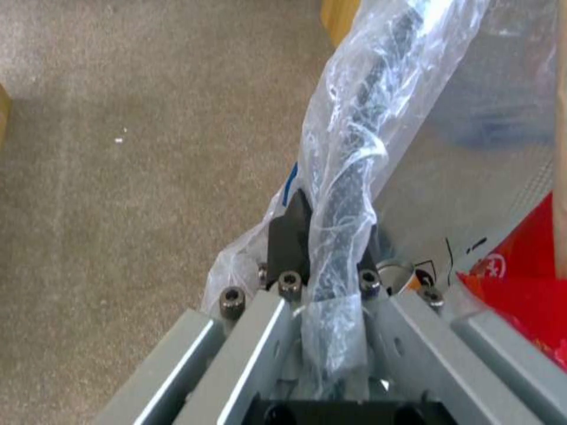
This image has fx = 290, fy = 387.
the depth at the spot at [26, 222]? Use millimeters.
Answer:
414 mm
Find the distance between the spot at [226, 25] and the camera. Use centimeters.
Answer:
70.7 cm
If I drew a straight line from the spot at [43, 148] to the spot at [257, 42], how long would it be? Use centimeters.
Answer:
46.5 cm
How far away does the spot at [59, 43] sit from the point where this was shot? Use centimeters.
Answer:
58.8 cm
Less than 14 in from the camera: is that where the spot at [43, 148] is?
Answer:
No
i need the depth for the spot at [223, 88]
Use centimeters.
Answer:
60.3 cm
